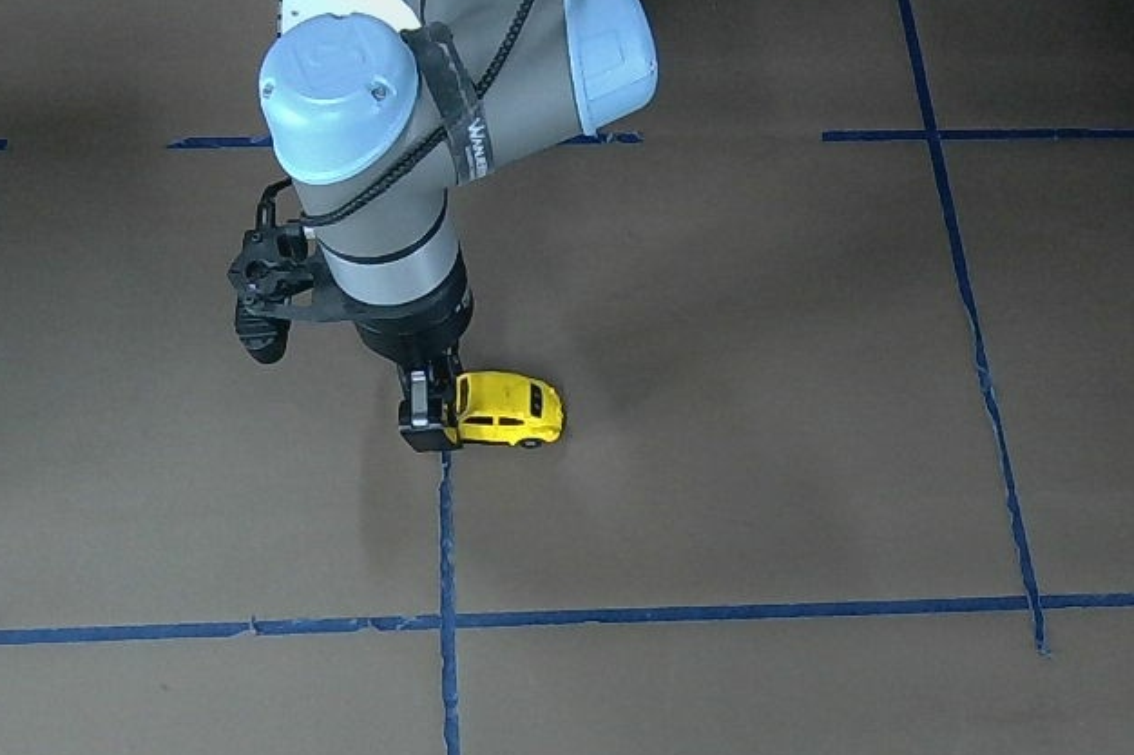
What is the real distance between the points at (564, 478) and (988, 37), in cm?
55.2
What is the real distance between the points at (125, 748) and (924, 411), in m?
0.599
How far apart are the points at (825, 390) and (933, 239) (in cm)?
16.7
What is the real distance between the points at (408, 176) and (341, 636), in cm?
33.4
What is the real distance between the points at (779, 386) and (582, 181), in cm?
22.7
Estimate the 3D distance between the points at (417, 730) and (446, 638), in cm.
6.3
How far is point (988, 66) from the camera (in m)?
1.053
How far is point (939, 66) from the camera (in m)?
1.050
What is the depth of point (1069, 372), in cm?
93.4
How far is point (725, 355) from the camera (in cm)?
92.4
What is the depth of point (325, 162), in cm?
60.0
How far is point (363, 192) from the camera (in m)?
0.619
